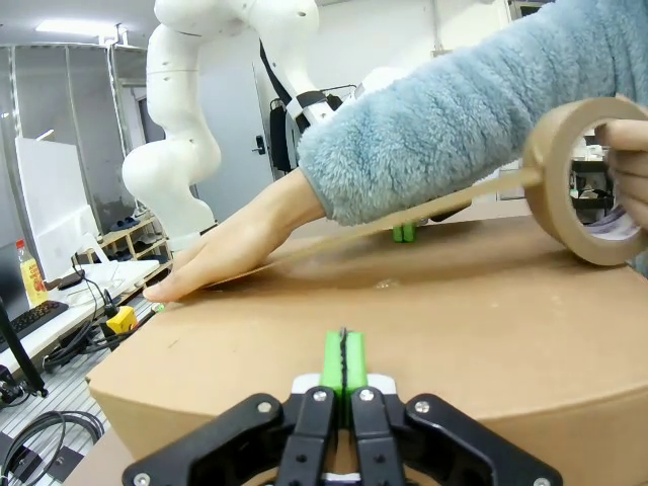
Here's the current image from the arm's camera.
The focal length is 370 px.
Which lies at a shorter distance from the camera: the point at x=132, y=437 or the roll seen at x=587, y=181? The point at x=132, y=437 sits closer.
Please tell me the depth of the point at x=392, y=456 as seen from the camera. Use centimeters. 7.7 centimeters, roughly.
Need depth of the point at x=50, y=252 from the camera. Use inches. 27.5 inches from the camera.
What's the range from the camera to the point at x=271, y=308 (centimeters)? Maybe 23.8 centimeters.
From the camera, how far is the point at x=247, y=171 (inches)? 154.4 inches.
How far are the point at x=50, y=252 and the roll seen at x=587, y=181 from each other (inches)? That's roughly 125.2 inches.
